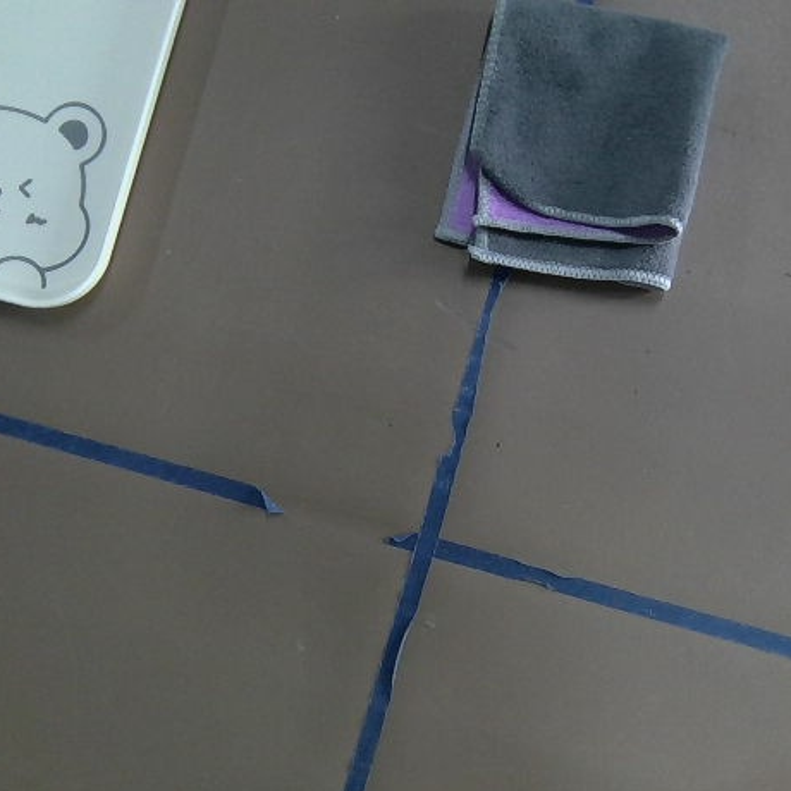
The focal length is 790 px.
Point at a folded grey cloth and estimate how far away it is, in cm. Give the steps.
Pixel: (587, 147)
Opposite edges: (467, 115), (699, 173)
Size in the image = sqrt((699 - 467)^2 + (173 - 115)^2) = 239 px
Actual size: about 11.8 cm
Distance = focal length * actual size / size in the image = 790 * 11.8 / 239 = 39.0 cm
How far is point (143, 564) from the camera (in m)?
0.396
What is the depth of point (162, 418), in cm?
40.2
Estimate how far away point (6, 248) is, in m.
0.409
